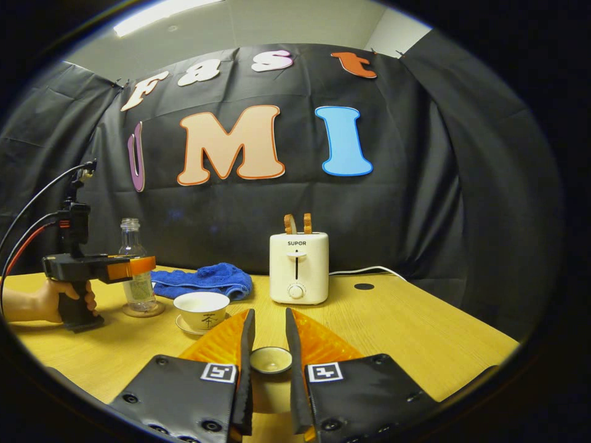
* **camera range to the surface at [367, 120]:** 58.7 centimeters
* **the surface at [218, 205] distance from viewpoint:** 62.3 centimeters
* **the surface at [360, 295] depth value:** 43.3 centimeters
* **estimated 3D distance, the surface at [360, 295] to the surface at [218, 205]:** 53.5 centimeters
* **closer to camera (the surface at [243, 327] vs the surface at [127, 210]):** the surface at [243, 327]
